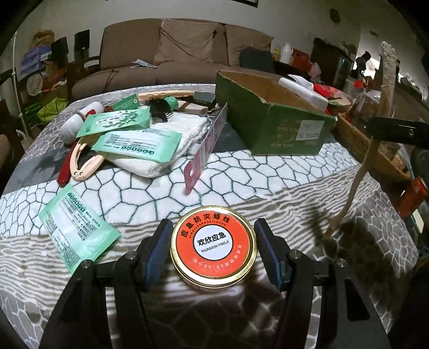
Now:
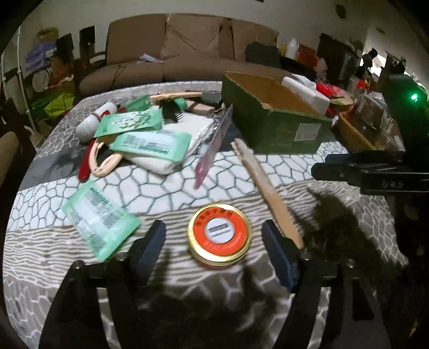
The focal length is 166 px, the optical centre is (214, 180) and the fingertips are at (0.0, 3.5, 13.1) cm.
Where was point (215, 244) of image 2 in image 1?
[208, 262]
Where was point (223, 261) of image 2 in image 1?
[219, 283]
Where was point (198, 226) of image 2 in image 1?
[183, 238]
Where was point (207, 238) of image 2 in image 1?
[196, 254]
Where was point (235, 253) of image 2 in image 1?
[234, 272]
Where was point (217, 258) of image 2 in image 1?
[210, 280]
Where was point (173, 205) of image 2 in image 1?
[158, 214]
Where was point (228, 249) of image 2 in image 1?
[225, 268]
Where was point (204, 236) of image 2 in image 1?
[192, 250]
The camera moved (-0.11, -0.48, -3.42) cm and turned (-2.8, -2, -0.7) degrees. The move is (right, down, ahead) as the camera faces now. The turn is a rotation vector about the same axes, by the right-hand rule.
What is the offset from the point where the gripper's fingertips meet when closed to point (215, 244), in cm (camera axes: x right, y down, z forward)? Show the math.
In image 1: (208, 262)
Lens distortion: too large to triangulate
Depth ~ 13.6 cm
Right of the camera ~ 0.1 cm
Down from the camera ~ 5.6 cm
From the fingertips = (right, down, depth) - fingertips = (0.1, 5.6, 13.6) - (0.0, 3.5, 13.1) = (0.1, 2.1, 0.5) cm
Would closing now pinch that exact spot? no
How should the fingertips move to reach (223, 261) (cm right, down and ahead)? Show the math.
In image 1: (219, 283)
Lens distortion: too large to triangulate
Depth ~ 12.9 cm
Right of the camera ~ 0.8 cm
Down from the camera ~ 6.8 cm
From the fingertips = (right, down, depth) - fingertips = (0.8, 6.8, 12.9) - (0.0, 3.5, 13.1) = (0.8, 3.3, -0.2) cm
Would closing now pinch that exact spot? no
